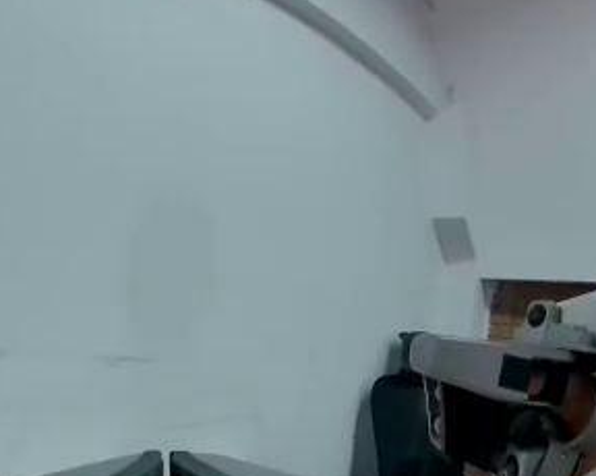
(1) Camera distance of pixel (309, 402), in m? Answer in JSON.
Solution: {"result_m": 0.832}
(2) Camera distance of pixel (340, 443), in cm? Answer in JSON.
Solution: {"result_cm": 92.8}
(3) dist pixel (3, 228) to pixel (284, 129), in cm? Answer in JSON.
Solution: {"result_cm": 70.2}
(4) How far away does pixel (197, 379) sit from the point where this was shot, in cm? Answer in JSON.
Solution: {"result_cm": 59.8}
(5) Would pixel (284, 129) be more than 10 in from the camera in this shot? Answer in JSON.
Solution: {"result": true}
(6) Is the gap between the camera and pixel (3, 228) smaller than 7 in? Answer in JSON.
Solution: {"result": false}
